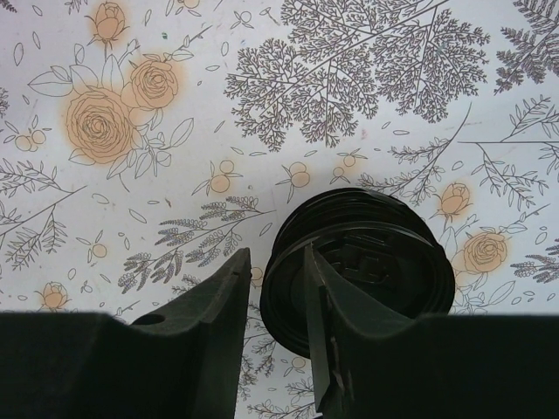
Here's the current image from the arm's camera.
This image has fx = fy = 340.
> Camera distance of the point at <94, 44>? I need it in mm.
I'd say 189 millimetres.
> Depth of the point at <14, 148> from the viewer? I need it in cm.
20.3 centimetres.
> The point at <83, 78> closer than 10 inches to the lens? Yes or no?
Yes
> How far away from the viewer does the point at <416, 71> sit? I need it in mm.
The point at <416, 71> sits about 188 millimetres away.
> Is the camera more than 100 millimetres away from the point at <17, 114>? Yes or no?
Yes
